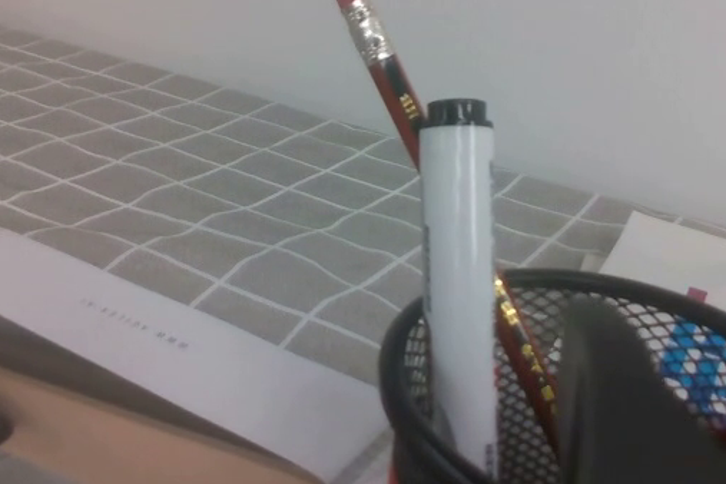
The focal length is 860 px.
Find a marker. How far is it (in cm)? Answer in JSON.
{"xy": [457, 278], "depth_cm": 17.0}
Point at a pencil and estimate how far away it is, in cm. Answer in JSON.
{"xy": [378, 50], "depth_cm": 19.0}
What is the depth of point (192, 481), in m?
0.244
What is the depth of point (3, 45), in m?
0.718
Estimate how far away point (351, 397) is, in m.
0.286
